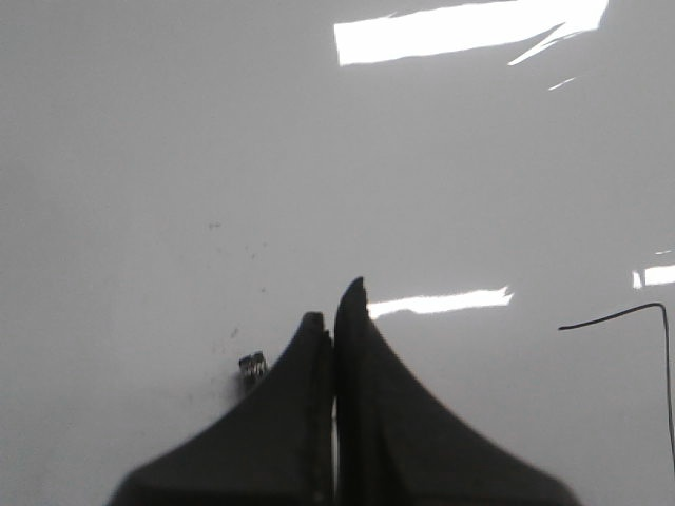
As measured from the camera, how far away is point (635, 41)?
479 millimetres

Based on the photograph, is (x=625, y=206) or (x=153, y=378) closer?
(x=153, y=378)

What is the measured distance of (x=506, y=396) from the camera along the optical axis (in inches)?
16.44

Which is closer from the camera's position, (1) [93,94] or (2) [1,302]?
(2) [1,302]

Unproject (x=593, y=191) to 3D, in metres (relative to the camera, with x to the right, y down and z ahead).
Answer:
(0.222, -0.033, 0.453)

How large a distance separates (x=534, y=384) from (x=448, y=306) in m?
0.090

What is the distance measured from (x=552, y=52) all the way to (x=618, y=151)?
4.23 inches

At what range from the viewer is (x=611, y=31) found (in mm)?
481

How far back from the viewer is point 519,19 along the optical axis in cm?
48.1

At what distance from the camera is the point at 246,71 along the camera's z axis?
468mm

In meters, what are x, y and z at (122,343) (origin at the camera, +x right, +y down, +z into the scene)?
(-0.174, 0.091, 0.419)

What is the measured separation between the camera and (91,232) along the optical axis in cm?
43.5

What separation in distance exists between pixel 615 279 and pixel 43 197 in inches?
19.07

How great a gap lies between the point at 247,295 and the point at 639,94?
1.284ft

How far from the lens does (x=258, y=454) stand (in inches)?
2.45

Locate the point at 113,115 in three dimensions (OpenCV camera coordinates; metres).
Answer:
(-0.196, -0.099, 0.453)

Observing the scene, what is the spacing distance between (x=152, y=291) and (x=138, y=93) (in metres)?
0.175

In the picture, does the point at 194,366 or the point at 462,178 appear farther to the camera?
the point at 462,178

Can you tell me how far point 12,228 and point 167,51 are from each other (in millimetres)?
201

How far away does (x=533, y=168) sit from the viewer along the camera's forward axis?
0.457 meters

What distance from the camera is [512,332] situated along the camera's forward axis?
16.84 inches
